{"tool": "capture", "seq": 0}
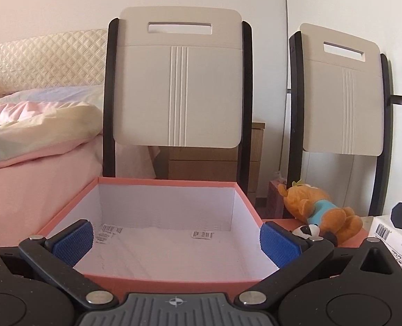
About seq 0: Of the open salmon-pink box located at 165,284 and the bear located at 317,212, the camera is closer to the open salmon-pink box.
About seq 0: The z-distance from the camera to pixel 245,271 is 40.8 centimeters.
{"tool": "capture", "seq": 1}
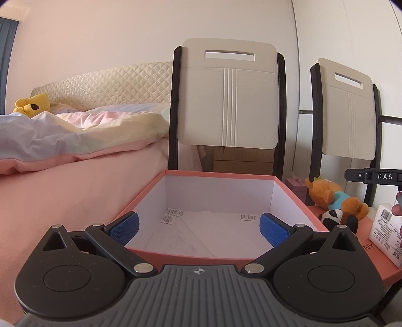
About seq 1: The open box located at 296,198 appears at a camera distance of 32.5 centimeters.
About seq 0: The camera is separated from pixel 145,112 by 55.7 centimeters.
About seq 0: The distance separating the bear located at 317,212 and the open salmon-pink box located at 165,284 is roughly 35.2 centimeters.
